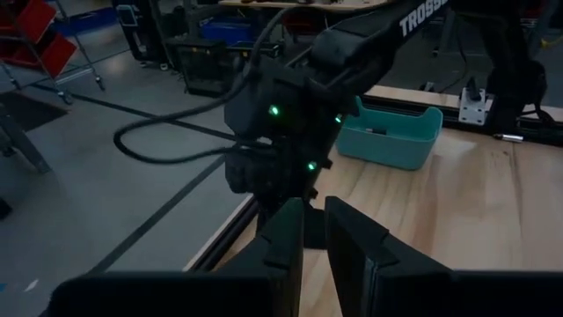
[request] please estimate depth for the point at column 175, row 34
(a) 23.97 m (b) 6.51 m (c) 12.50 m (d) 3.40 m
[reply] d
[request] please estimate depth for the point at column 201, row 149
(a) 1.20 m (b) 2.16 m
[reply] b
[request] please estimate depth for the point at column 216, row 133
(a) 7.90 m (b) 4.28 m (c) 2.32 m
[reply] c
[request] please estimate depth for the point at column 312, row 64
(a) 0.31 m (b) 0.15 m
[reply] a
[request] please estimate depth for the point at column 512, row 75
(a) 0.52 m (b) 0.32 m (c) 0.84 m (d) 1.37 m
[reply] a
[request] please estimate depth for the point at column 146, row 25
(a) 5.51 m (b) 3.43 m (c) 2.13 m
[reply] b
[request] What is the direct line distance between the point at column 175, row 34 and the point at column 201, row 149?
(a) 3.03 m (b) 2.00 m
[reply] b
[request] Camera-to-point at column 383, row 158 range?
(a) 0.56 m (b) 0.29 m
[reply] a
